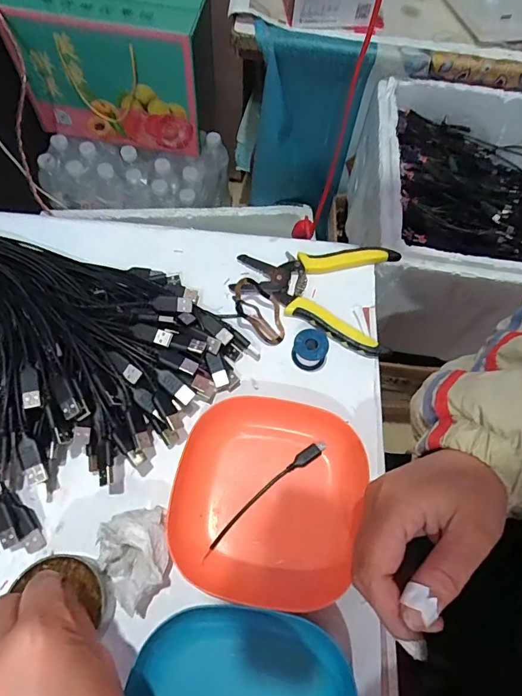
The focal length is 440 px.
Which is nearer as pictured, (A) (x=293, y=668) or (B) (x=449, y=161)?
(A) (x=293, y=668)

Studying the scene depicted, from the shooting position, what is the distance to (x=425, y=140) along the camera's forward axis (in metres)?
0.60

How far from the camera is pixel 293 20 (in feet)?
1.88

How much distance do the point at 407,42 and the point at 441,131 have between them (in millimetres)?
127

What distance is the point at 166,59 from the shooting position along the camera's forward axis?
706mm

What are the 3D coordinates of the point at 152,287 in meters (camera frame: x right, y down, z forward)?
(-0.101, -0.056, 0.407)

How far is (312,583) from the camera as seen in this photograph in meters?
0.31

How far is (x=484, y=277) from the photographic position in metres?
0.48

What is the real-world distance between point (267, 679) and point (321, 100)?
2.301 ft

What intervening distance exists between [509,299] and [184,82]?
2.069ft

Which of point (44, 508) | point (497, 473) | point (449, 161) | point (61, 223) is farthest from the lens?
point (449, 161)

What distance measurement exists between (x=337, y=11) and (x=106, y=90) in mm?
436

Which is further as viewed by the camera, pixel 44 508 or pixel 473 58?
pixel 473 58

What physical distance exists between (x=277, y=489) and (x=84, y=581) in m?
0.15

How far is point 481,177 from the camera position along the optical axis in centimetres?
54.9

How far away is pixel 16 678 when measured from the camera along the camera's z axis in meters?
0.21

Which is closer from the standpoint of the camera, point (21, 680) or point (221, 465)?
point (21, 680)

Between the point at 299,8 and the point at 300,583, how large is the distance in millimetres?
656

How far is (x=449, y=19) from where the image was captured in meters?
0.59

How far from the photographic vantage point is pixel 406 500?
0.803ft

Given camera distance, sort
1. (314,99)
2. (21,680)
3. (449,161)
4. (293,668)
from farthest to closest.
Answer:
(314,99), (449,161), (293,668), (21,680)

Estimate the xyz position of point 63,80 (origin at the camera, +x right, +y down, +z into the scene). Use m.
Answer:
(-0.349, -0.475, 0.763)

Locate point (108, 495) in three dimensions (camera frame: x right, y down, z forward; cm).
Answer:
(-11.6, 11.3, 34.3)
